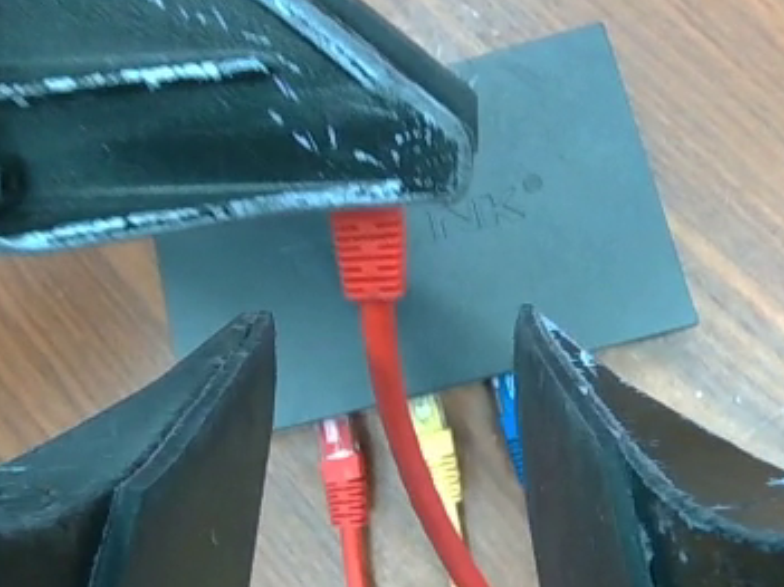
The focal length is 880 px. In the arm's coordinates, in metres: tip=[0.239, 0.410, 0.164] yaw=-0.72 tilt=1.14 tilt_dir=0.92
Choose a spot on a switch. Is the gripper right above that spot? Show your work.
Switch: pixel (559, 224)
Spot straight below the gripper: (400, 340)
Gap right in the image ≈ 0.034 m
Gap up in the image ≈ 0.048 m
Image right, in the arm's axes = (cos(yaw), sin(yaw)) = (cos(-0.72), sin(-0.72)) = (0.752, -0.659)
Image up, in the arm's axes = (-sin(yaw), cos(yaw)) = (0.659, 0.752)
Move = gap right * image right + gap up * image up = 0.034 * (0.752, -0.659) + 0.048 * (0.659, 0.752) = (0.057, 0.014) m
Goal = tip + move = (0.239, 0.410) + (0.057, 0.014) = (0.296, 0.424) m
Distance to move = sqrt(0.057^2 + 0.014^2) = 0.059 m
Lined up (within 0.02 m)? 0.059 >= 0.02, so no
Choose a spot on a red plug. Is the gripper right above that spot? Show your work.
Red plug: pixel (369, 248)
Spot straight below the gripper: (400, 340)
Gap right in the image ≈ -0.003 m
Gap up in the image ≈ 0.014 m
Image right, in the arm's axes = (cos(yaw), sin(yaw)) = (cos(-0.72), sin(-0.72)) = (0.752, -0.659)
Image up, in the arm's axes = (-sin(yaw), cos(yaw)) = (0.659, 0.752)
Move = gap right * image right + gap up * image up = -0.003 * (0.752, -0.659) + 0.014 * (0.659, 0.752) = (0.007, 0.013) m
Goal = tip + move = (0.239, 0.410) + (0.007, 0.013) = (0.246, 0.423) m
Distance to move = sqrt(0.007^2 + 0.013^2) = 0.015 m
Lined up (within 0.02 m)? 0.015 < 0.02, so yes
